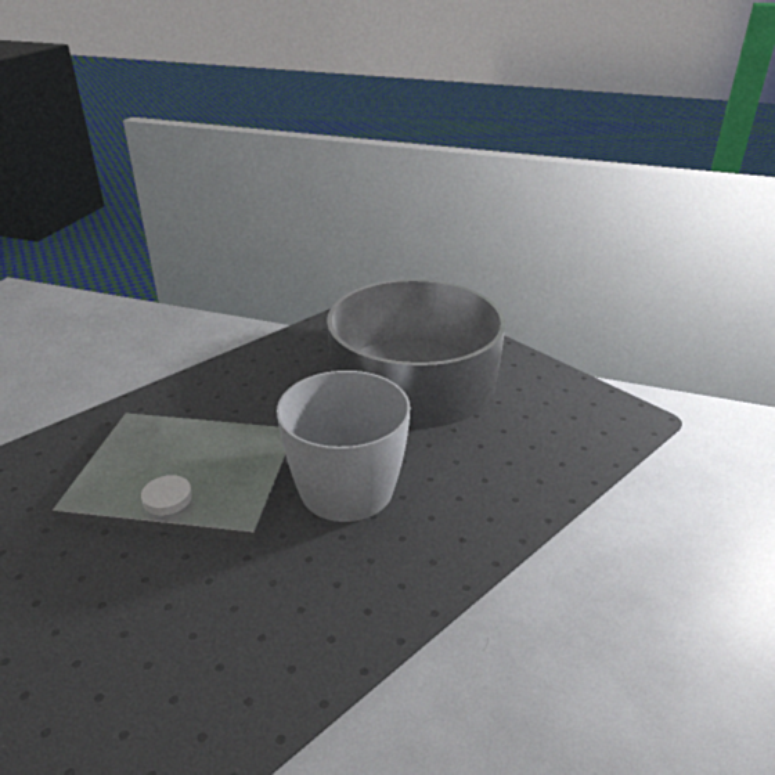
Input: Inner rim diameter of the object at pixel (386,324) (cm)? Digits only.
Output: 14.2
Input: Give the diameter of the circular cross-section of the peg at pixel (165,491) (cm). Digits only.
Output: 3.3
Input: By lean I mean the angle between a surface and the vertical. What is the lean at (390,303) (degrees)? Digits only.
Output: 2
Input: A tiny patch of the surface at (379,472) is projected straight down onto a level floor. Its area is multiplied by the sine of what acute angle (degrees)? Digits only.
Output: 8
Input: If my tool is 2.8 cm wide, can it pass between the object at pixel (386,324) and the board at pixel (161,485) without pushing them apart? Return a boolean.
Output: true
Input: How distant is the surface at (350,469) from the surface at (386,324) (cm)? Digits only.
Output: 25.5
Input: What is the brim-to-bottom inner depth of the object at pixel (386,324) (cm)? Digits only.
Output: 5.9
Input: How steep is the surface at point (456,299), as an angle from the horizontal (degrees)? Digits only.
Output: 89
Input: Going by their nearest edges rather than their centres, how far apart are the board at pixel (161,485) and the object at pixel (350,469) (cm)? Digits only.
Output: 1.4
